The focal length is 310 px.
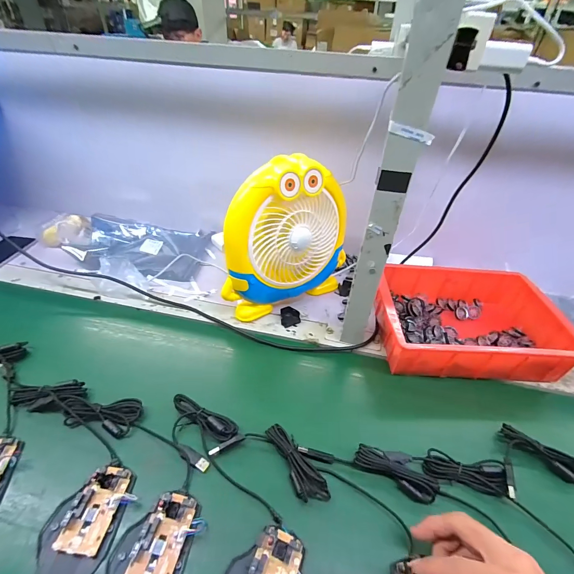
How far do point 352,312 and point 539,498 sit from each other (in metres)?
0.313

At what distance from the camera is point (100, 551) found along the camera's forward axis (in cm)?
31.3

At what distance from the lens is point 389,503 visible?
36.4 cm

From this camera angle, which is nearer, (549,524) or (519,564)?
(519,564)

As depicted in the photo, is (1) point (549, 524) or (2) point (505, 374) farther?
(2) point (505, 374)

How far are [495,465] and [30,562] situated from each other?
522mm

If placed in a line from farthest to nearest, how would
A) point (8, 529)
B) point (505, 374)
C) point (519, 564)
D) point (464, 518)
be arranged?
point (505, 374), point (8, 529), point (464, 518), point (519, 564)

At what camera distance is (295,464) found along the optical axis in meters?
0.375

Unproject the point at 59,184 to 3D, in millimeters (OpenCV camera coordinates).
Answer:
(-609, -275, 826)

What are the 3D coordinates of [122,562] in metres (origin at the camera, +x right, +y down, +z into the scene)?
(-0.164, 0.276, 0.309)

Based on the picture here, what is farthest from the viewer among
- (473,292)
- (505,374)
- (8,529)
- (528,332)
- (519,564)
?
(473,292)

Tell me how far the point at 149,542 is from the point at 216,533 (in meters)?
0.067

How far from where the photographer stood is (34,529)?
0.328 metres

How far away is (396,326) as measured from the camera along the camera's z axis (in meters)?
0.468

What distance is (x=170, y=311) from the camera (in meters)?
0.593

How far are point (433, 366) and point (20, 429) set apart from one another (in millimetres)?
586

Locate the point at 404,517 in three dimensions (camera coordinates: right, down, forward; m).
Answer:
(0.134, 0.262, 0.351)

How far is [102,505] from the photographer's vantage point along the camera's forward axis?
33.7 centimetres

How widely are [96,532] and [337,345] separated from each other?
0.392 m

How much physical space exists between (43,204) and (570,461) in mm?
1175

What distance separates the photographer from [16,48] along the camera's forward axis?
566 mm

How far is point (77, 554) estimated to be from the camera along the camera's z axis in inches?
12.25

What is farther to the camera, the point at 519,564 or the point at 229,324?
the point at 229,324
